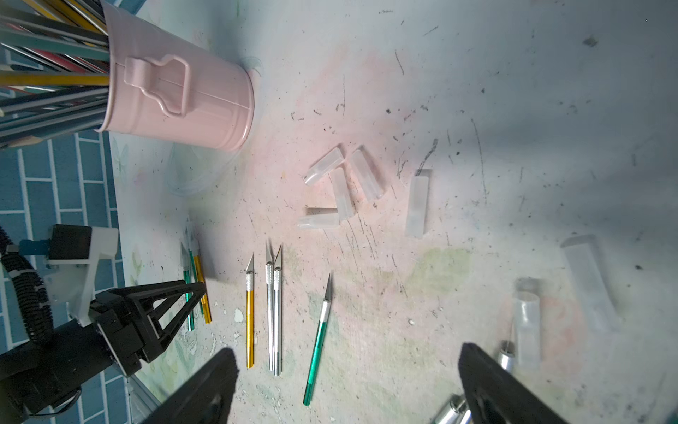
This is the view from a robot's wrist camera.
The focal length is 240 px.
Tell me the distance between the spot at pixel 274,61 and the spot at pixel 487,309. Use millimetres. 274 mm
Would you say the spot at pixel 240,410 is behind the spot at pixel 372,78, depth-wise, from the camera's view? yes
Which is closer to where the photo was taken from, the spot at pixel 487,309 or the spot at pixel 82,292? the spot at pixel 487,309
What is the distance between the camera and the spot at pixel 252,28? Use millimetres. 256 mm
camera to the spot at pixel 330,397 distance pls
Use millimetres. 236 mm
